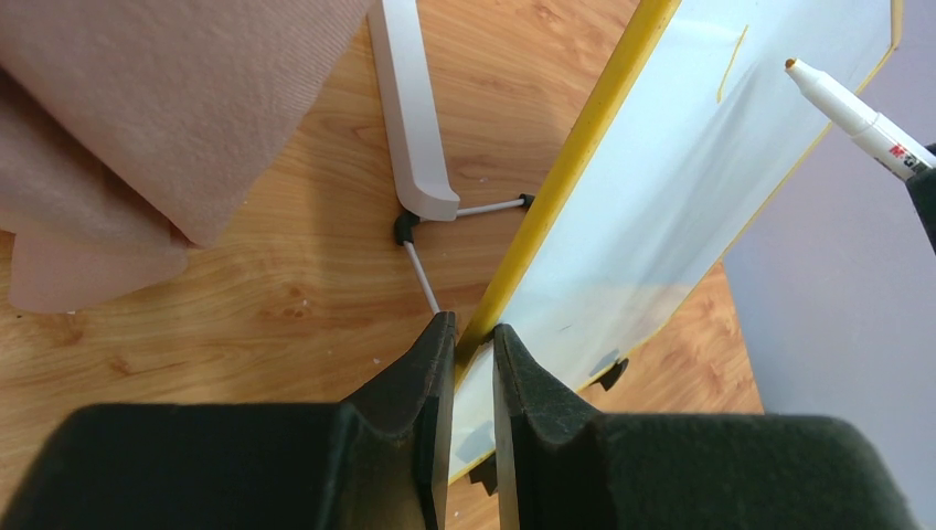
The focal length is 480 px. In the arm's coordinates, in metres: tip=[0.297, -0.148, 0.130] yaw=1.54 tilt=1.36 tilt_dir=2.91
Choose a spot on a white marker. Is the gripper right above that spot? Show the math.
White marker: at (879, 137)
Where the gripper would land: (303, 377)
Offset right in the picture ≈ 0.067 m
Offset up in the picture ≈ 0.053 m
Picture right, in the arm's axes = (cos(yaw), sin(yaw)) = (cos(1.54), sin(1.54)) = (0.031, 1.000)
Picture up, in the arm's axes = (-sin(yaw), cos(yaw)) = (-1.000, 0.031)
Move = offset right × picture right + offset up × picture up = 0.067 × (0.031, 1.000) + 0.053 × (-1.000, 0.031) = (-0.051, 0.069) m
Goal = tip + move = (0.297, -0.148) + (-0.051, 0.069) = (0.246, -0.079) m
Length of the move = √((-0.051)² + 0.069²) = 0.086 m
Lined up (within 0.02 m)? 0.086 ≥ 0.02, so no
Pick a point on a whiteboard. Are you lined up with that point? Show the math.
Whiteboard: at (713, 129)
Where the gripper would land: (303, 377)
Offset right in the picture ≈ 0.049 m
Offset up in the picture ≈ 0.069 m
Picture right, in the arm's axes = (cos(yaw), sin(yaw)) = (cos(1.54), sin(1.54)) = (0.031, 1.000)
Picture up, in the arm's axes = (-sin(yaw), cos(yaw)) = (-1.000, 0.031)
Move = offset right × picture right + offset up × picture up = 0.049 × (0.031, 1.000) + 0.069 × (-1.000, 0.031) = (-0.067, 0.051) m
Goal = tip + move = (0.297, -0.148) + (-0.067, 0.051) = (0.230, -0.097) m
Length of the move = √((-0.067)² + 0.051²) = 0.084 m
Lined up (within 0.02 m)? 0.084 ≥ 0.02, so no
